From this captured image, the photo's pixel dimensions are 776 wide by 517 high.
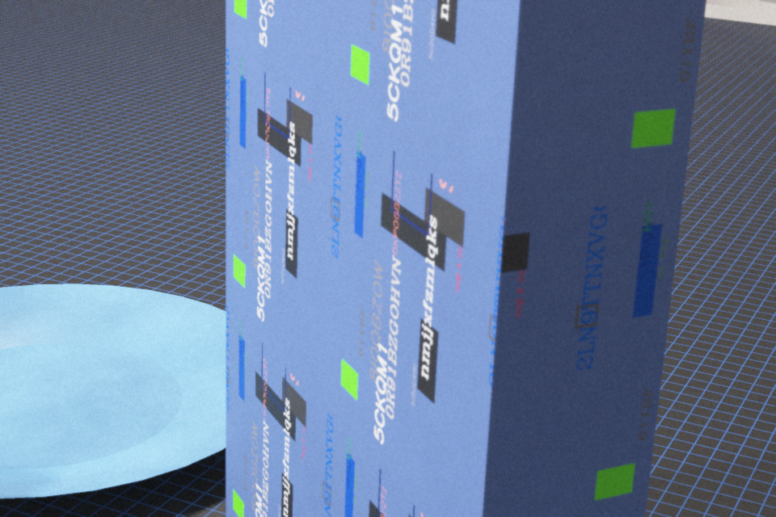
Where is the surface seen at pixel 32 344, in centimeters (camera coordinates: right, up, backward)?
(-18.9, -4.6, -74.9)

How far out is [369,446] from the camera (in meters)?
0.43

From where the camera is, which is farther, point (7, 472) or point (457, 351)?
point (7, 472)

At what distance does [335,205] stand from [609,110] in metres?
0.12

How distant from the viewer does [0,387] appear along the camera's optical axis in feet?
2.30

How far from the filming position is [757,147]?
1.20 meters

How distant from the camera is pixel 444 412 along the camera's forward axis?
0.38 metres

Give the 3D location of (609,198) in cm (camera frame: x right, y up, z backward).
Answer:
(5.6, 1.5, -35.3)

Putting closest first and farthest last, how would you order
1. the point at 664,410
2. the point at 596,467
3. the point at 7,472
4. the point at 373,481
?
1. the point at 596,467
2. the point at 373,481
3. the point at 7,472
4. the point at 664,410

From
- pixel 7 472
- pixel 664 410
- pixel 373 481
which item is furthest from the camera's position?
pixel 664 410

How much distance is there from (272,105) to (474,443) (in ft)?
0.51

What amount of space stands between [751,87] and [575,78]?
1121 mm

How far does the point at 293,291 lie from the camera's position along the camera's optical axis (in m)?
0.48

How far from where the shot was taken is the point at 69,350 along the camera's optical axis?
745 mm

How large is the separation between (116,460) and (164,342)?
0.428ft

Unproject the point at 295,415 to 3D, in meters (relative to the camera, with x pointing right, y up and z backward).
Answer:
(-0.032, -0.055, -0.489)

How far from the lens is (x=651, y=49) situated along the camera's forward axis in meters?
0.34

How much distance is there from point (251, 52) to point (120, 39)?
3.443 feet

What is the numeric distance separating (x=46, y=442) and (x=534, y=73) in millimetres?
393

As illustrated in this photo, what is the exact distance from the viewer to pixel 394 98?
388mm

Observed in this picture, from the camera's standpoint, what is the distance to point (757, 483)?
2.125 ft

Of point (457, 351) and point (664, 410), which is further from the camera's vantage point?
point (664, 410)

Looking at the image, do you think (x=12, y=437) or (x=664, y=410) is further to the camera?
(x=664, y=410)
